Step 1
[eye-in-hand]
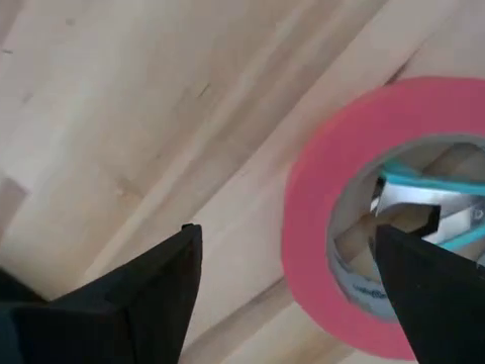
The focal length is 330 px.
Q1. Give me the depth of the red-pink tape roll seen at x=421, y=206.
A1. approximately 5.1 inches

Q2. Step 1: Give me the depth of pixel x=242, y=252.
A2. approximately 6.2 inches

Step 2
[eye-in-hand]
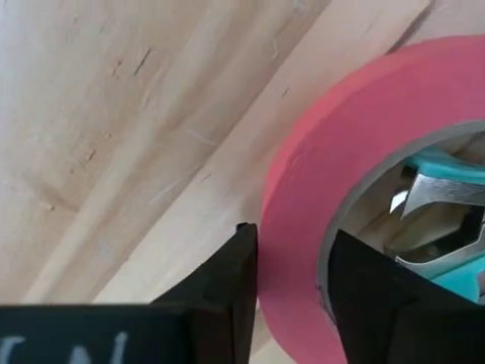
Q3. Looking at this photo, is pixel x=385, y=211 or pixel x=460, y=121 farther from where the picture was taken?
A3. pixel x=385, y=211

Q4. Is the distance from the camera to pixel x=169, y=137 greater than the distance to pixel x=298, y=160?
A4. yes

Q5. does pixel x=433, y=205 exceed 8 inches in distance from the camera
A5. no

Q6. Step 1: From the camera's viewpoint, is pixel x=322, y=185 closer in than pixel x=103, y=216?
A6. yes

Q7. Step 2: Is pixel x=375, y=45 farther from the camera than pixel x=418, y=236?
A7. no

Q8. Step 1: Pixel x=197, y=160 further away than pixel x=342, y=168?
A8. yes

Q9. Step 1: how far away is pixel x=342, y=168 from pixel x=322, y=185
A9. approximately 0.4 inches

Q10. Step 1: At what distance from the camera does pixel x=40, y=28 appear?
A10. approximately 5.5 inches

